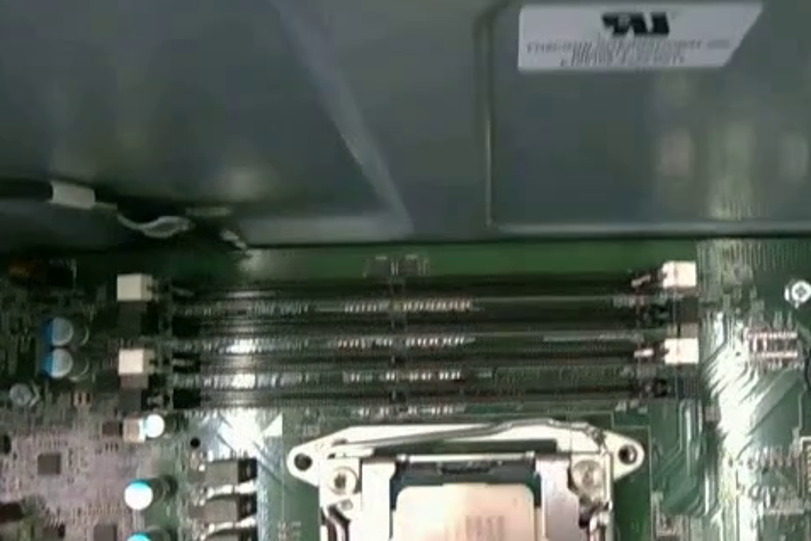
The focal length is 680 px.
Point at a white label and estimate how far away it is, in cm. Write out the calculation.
Position in the image: (587, 34)
Opposite edges: (519, 36), (743, 36)
Span in the image = 743 - 519 = 224 px
True span: about 3.0 cm
Distance from the camera = focal length * true span / span in the image = 680 * 3.0 / 224 = 9.1 cm
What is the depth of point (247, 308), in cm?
19.5
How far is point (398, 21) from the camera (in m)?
0.084
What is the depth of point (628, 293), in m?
0.194
